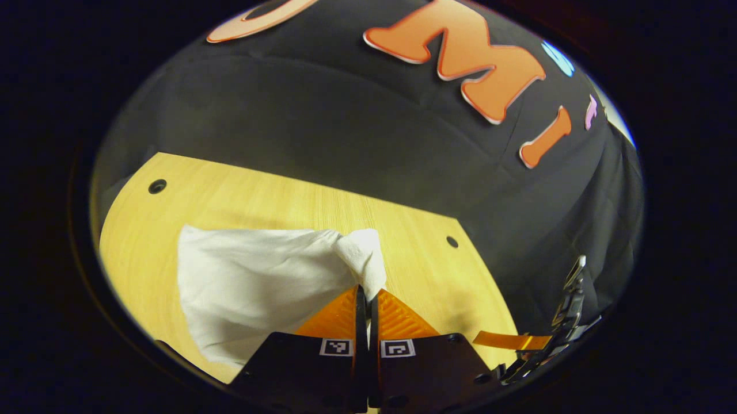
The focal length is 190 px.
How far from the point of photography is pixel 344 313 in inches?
3.81

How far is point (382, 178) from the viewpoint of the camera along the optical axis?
447mm

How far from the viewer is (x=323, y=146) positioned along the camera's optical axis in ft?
1.14

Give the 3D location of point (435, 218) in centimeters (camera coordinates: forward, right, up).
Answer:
(61.6, 23.2, -2.7)

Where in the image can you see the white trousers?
(253, 282)

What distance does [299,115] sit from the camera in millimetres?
273

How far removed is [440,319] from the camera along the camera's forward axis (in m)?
0.33

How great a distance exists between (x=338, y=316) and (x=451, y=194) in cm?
51.4

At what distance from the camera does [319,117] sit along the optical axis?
28.4cm

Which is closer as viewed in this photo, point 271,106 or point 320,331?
point 320,331

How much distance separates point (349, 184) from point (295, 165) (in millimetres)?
144

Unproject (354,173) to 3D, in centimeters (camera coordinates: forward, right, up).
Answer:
(42.6, -3.5, 10.4)

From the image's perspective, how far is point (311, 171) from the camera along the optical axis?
1.343 ft

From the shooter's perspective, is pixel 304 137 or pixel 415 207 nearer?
pixel 304 137

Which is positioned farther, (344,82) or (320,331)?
(344,82)

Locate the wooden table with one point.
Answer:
(276,201)

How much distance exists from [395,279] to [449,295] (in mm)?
167

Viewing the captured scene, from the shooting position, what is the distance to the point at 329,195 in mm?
460

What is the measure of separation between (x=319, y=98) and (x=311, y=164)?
0.582ft
